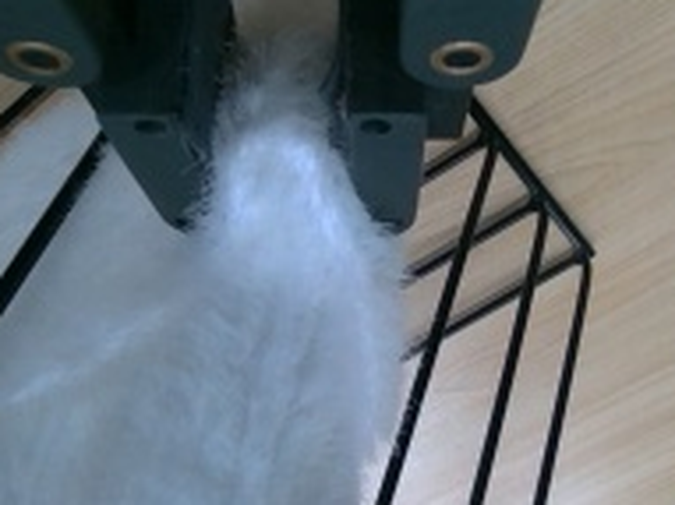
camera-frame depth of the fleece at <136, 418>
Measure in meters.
0.09m

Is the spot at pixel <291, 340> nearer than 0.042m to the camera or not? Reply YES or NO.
NO

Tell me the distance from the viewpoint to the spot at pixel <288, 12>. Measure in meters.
0.09m

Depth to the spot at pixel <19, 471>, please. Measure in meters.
0.09m

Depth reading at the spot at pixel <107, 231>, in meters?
0.11m

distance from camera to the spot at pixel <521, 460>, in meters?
0.34m

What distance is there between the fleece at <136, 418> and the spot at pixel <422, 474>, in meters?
0.28m

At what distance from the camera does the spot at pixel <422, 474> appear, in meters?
0.35m

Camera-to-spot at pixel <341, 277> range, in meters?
0.09m

